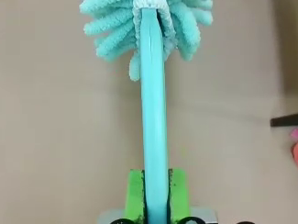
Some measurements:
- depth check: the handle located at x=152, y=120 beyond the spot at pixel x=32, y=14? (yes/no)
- No.
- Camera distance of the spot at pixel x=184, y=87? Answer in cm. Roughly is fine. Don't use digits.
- Forty-one centimetres.
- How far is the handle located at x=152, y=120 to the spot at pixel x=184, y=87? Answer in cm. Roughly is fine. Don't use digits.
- Twenty-nine centimetres.
